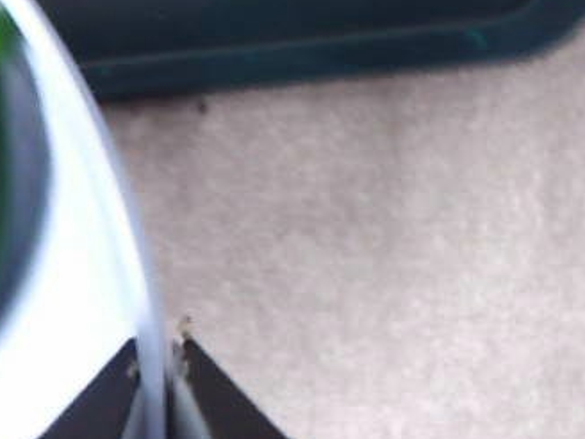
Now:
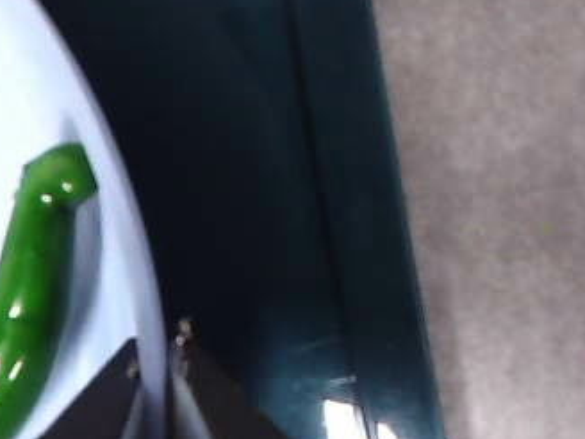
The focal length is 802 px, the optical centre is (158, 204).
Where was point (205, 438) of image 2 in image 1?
on the gripper
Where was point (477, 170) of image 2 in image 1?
out of view
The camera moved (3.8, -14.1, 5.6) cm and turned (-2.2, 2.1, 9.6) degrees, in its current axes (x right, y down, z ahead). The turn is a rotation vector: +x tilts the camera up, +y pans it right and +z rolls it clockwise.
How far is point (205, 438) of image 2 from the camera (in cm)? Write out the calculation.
Same point in image 1: it moves with the camera, so can't triangulate
Depth ~ 9.6 cm
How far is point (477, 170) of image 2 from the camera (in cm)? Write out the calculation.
Same point in image 1: out of view, so can't triangulate
Depth ~ 13.1 cm
